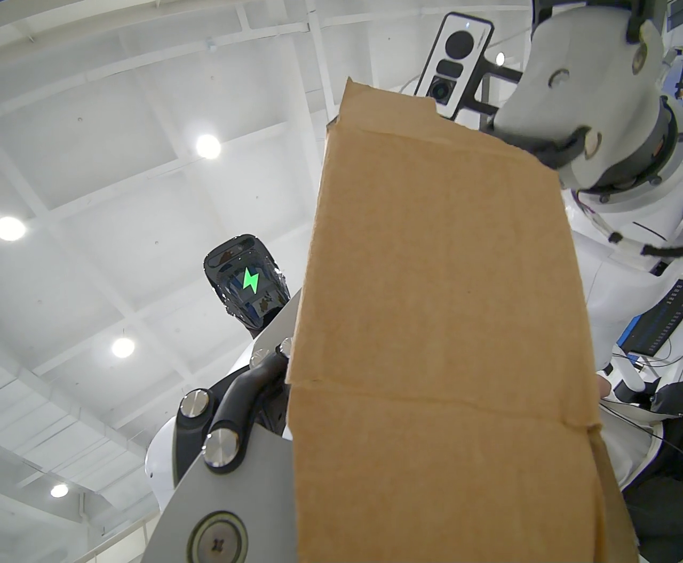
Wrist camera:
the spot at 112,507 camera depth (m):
4.12
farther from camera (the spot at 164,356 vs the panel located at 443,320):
spot at 164,356
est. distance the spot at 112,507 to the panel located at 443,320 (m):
6.99
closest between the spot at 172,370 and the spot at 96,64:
spot at 96,64
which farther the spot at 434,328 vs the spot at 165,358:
spot at 165,358
